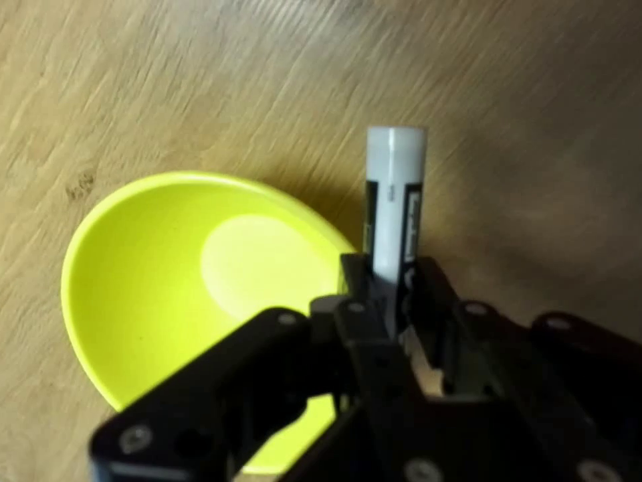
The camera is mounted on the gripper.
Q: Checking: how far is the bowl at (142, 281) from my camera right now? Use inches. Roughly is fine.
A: Around 11 inches.
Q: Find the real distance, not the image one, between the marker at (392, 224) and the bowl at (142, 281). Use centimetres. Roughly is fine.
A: Around 19 centimetres.
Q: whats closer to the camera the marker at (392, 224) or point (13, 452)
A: The marker at (392, 224).
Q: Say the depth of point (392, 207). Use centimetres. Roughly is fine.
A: Around 15 centimetres.
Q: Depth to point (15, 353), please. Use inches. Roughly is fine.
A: Around 15 inches.
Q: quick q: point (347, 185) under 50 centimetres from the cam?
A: Yes.
